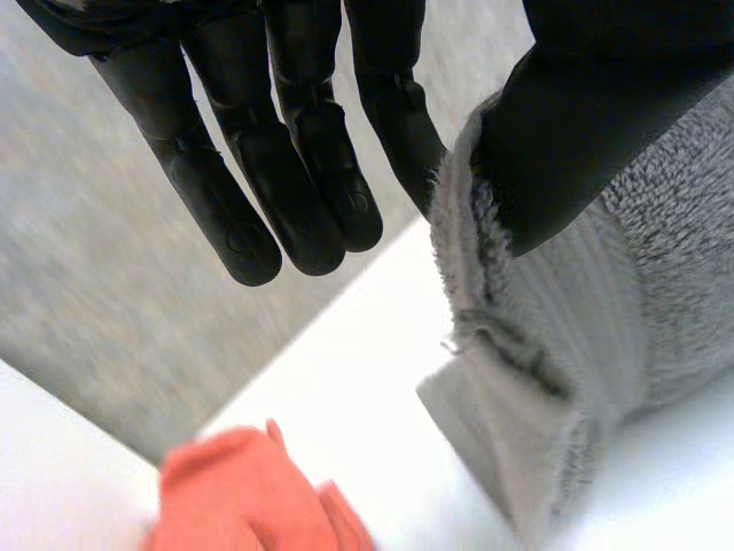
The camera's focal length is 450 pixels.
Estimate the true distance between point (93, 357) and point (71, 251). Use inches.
5.3 inches
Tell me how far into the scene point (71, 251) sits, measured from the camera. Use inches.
21.2 inches
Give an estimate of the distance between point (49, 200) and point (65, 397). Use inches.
9.6 inches
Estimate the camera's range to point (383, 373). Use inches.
19.6 inches
